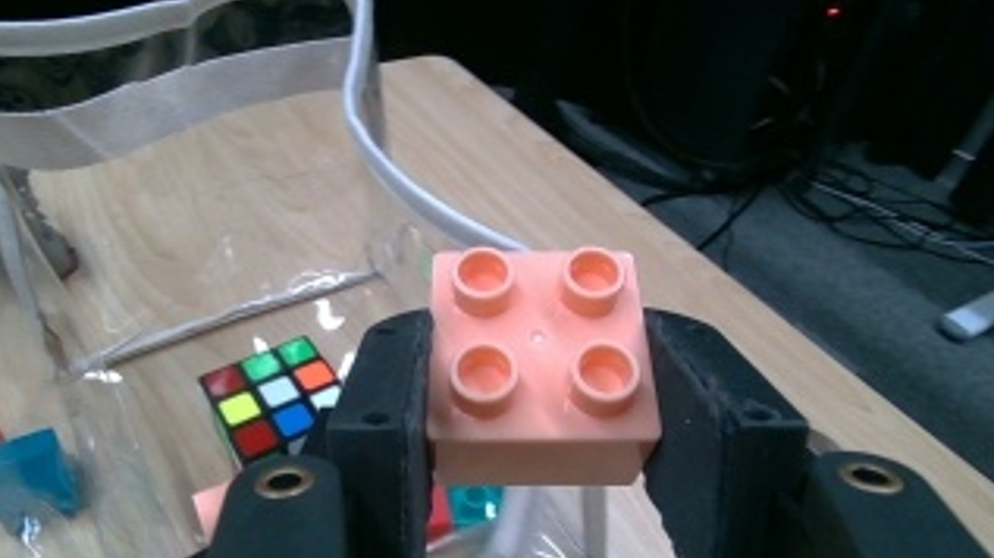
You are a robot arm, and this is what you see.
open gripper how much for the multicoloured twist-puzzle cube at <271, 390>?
0.055 m

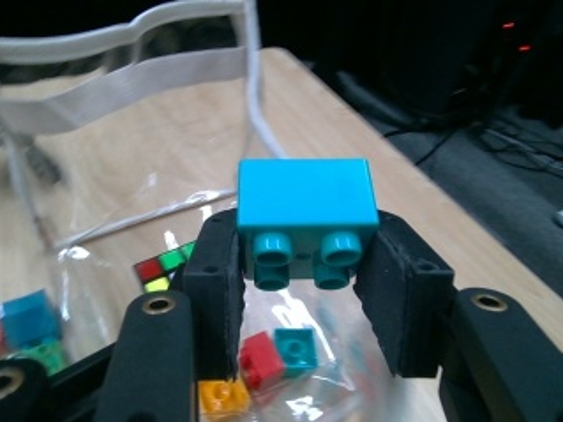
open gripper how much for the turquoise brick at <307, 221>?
0.028 m

